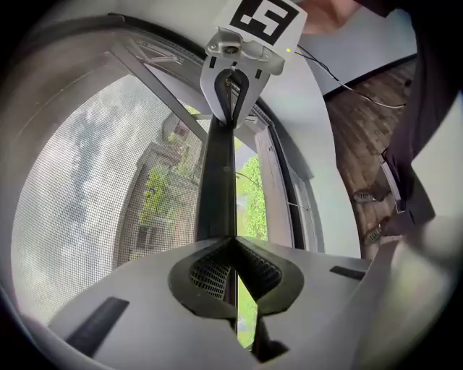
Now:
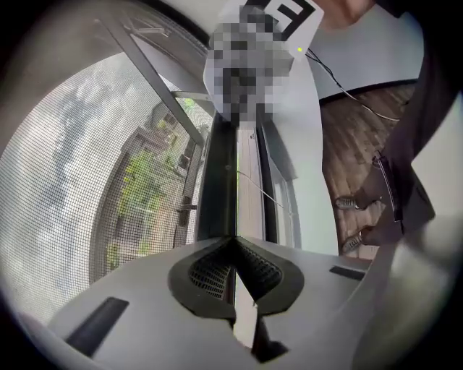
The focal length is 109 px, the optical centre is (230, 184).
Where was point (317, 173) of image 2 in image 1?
[332, 170]
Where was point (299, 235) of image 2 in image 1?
[321, 233]
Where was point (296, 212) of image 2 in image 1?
[316, 211]
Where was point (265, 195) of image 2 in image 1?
[289, 201]
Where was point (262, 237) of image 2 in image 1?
[291, 238]
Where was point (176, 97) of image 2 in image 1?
[197, 120]
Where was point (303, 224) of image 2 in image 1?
[324, 221]
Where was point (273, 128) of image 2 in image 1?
[286, 136]
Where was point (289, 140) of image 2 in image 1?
[302, 144]
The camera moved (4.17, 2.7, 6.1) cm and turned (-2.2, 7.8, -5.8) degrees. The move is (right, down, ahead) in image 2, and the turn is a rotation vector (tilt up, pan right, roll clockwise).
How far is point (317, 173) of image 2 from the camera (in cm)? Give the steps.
In image 1: (332, 170)
Lens distortion: too large to triangulate
Depth ≈ 88.9 cm
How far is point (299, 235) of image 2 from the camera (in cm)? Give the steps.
In image 1: (321, 233)
Lens distortion: too large to triangulate
Depth ≈ 84.5 cm
